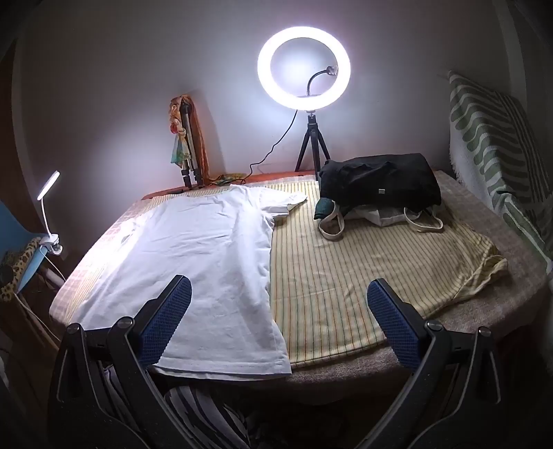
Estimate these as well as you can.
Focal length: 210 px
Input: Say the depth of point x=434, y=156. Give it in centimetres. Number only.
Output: 64.2
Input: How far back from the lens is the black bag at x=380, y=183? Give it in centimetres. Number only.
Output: 39.8
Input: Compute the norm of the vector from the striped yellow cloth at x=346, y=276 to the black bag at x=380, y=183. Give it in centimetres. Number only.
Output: 21.5
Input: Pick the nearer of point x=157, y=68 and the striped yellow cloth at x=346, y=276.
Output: striped yellow cloth at x=346, y=276
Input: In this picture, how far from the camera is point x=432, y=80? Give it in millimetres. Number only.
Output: 491
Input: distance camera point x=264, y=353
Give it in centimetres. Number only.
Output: 21.1
